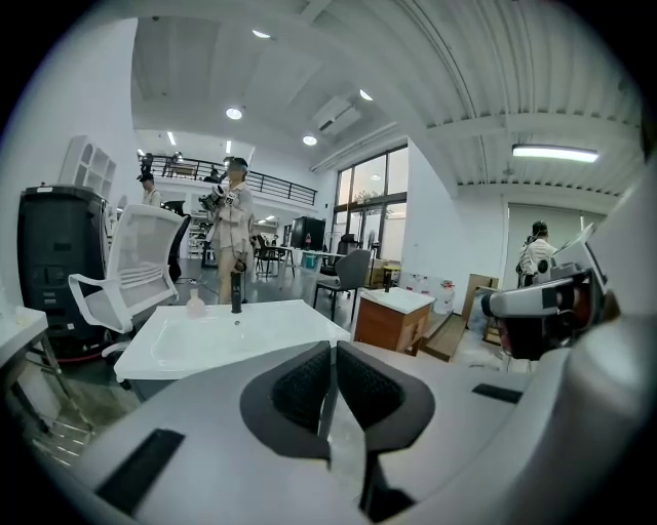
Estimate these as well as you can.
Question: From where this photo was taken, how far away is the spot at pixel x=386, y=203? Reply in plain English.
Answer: It's roughly 15.0 feet from the lens.

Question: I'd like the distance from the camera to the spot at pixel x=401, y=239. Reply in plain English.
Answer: It's about 13.8 feet away.

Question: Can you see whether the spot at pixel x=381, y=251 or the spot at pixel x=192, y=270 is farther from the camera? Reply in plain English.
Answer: That's the spot at pixel x=381, y=251.

